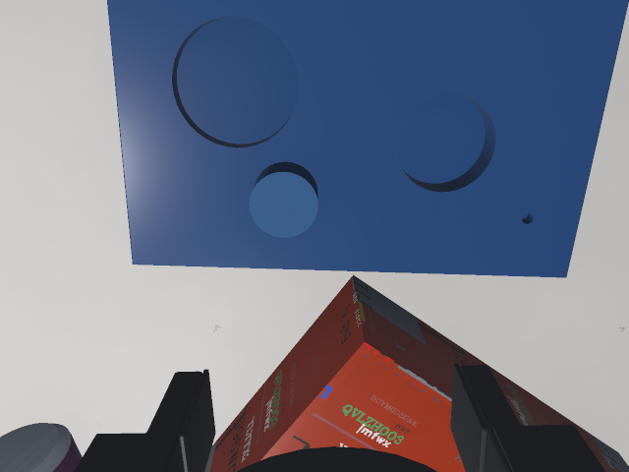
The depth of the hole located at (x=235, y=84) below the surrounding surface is 0.007 metres.
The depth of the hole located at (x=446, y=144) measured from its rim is 0.013 metres.
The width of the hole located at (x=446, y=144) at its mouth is 0.038 metres.
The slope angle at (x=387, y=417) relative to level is 0 degrees.
